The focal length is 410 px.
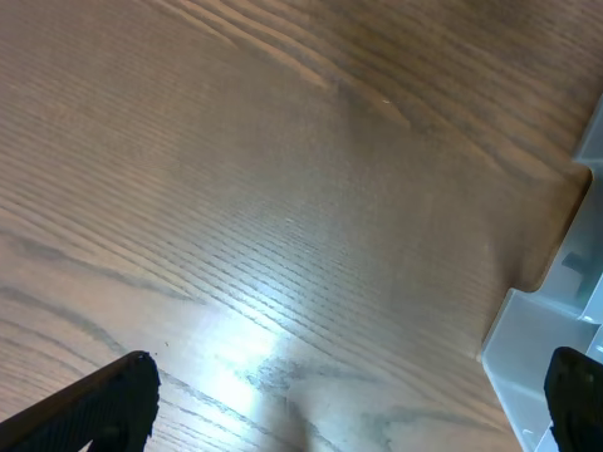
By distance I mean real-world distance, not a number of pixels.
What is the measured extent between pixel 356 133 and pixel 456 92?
7.8 centimetres

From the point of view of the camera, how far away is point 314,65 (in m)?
0.290

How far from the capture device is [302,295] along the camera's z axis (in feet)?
1.010

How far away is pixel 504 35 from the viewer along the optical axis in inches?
10.83

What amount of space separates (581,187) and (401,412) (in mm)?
219

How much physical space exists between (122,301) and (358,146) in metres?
0.211

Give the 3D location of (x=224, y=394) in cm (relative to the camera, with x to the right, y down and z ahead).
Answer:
(-5.9, 13.1, 32.1)

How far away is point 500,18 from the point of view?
0.274 meters

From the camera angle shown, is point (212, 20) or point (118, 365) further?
point (212, 20)

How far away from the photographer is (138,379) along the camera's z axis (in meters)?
0.097

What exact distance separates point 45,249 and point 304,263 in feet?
0.631

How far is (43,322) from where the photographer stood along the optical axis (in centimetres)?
32.7

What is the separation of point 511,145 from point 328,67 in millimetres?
144

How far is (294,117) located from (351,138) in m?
0.043

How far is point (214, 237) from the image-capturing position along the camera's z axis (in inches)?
12.16

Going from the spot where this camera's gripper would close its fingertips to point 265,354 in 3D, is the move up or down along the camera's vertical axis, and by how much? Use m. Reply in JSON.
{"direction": "down", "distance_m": 0.064}

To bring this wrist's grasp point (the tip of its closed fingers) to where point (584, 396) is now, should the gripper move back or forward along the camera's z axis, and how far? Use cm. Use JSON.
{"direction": "back", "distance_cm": 2.4}

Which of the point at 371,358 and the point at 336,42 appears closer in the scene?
the point at 336,42

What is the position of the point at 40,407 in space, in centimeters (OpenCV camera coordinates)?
(-4.3, 3.0, 7.2)

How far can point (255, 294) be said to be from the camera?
311 mm

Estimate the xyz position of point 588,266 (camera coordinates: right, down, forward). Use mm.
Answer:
(178, 25, 235)

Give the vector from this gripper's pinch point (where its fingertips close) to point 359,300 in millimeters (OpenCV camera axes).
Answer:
(36, 22, 210)

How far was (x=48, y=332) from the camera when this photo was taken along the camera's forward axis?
1.075 feet

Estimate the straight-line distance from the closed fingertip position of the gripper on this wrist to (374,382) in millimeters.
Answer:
237

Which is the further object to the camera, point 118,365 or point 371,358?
point 371,358
